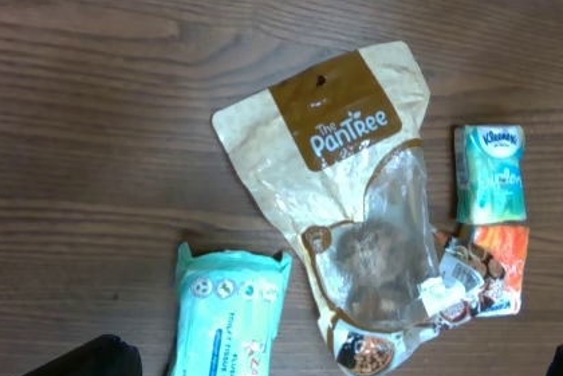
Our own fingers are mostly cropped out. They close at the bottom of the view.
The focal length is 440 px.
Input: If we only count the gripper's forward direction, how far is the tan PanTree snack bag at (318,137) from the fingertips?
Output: ~206 millimetres
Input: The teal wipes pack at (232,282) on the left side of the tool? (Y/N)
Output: Y
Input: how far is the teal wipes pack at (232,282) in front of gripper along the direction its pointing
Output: ~170 millimetres
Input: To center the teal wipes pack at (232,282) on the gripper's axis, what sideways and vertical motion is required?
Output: left 72 millimetres, down 102 millimetres
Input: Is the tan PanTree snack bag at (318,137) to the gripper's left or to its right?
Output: left
